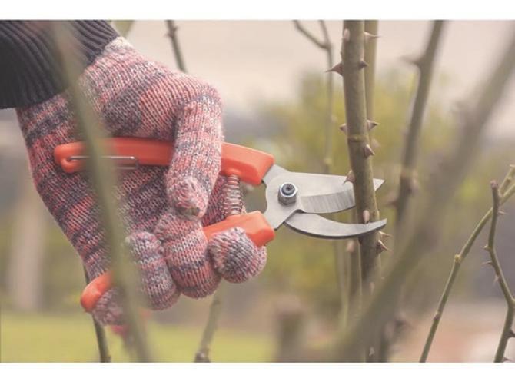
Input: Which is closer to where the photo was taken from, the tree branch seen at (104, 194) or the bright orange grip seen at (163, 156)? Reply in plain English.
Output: That would be the tree branch.
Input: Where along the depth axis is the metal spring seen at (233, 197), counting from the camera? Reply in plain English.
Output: It's roughly 26.2 inches from the lens.
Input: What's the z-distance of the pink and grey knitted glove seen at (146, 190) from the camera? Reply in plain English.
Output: Maybe 26.3 inches.
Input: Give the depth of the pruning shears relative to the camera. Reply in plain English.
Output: 26.3 inches or so.
